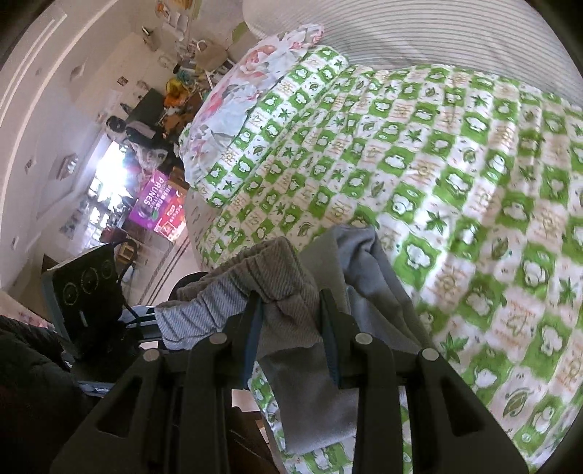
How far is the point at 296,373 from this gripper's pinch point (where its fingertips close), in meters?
0.105

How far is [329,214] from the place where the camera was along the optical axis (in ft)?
0.926

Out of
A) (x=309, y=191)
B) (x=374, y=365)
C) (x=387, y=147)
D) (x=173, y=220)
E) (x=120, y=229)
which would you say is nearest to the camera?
(x=374, y=365)

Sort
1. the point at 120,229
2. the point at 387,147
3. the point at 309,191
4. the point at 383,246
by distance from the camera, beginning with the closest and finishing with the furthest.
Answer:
1. the point at 383,246
2. the point at 387,147
3. the point at 309,191
4. the point at 120,229

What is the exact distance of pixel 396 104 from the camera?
0.867ft

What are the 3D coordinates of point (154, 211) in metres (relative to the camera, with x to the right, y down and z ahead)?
(-1.320, -0.290, 1.903)

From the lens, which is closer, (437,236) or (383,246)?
(437,236)

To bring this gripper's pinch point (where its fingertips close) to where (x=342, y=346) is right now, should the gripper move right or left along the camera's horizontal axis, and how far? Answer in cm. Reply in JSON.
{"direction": "right", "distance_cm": 1.9}

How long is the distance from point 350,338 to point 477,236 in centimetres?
16.9

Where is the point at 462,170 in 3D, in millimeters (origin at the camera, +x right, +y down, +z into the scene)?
(184, -75, 177)

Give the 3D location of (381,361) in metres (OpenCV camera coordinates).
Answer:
(0.031, 0.040, 0.063)

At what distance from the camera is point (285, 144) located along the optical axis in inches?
16.39

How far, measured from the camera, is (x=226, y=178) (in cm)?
44.3

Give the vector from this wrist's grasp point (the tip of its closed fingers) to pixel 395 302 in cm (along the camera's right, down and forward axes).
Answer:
(9.3, 1.9, 5.0)

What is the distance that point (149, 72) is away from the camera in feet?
5.802

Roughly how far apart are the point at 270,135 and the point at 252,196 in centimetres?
13.4

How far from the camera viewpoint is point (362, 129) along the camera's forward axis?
11.62 inches

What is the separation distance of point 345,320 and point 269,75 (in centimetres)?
45.9

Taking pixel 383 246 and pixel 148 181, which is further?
pixel 148 181

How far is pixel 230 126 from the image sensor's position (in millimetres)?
392

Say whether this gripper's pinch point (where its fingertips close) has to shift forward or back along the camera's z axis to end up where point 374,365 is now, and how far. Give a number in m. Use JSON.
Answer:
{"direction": "back", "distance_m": 0.068}

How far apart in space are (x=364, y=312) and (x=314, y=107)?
1.394 feet

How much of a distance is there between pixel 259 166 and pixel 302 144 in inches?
4.17

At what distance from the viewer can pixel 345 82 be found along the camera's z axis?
1.209 feet

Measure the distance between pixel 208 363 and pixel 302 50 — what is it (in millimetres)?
500

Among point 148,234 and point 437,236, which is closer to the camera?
point 437,236

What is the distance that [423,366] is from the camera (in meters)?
0.058
